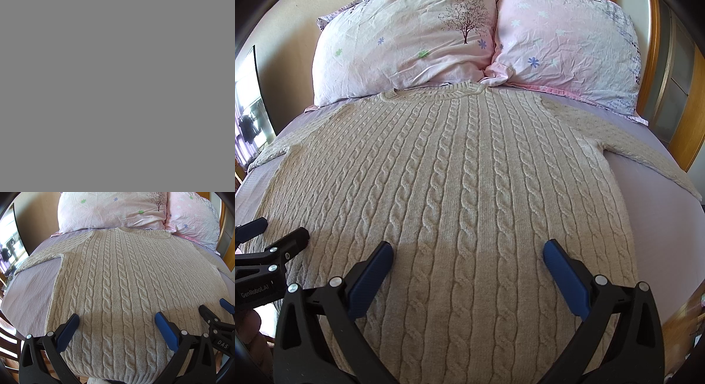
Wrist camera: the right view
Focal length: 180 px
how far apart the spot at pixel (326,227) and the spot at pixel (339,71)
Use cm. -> approximately 41.9 cm
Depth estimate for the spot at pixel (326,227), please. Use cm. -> approximately 11.8 cm
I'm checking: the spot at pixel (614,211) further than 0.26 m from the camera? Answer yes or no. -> no
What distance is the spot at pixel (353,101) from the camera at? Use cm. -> approximately 33.6 cm
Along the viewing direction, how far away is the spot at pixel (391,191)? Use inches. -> approximately 5.7 in
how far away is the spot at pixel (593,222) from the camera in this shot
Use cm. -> approximately 12.1 cm
